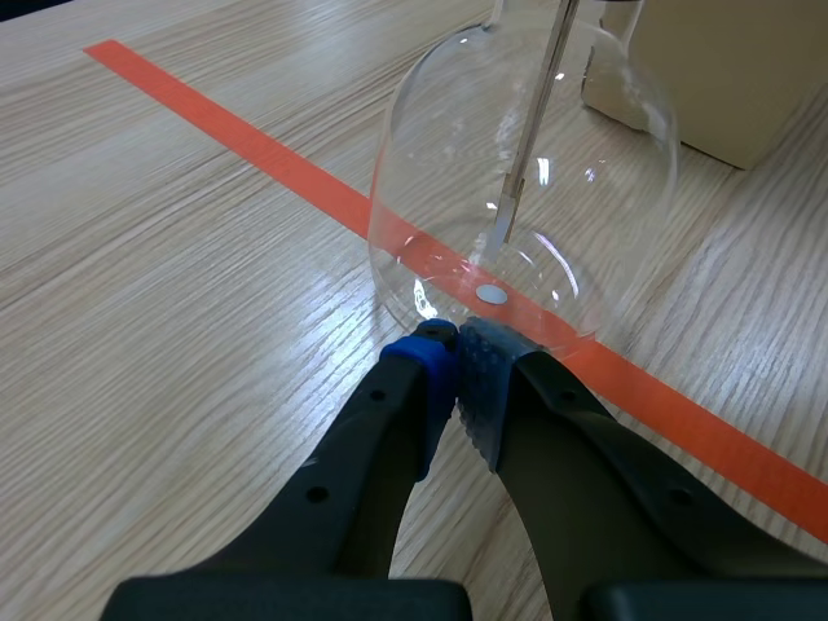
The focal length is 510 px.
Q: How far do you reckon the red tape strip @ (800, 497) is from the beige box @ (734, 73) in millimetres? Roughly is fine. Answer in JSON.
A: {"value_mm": 195}
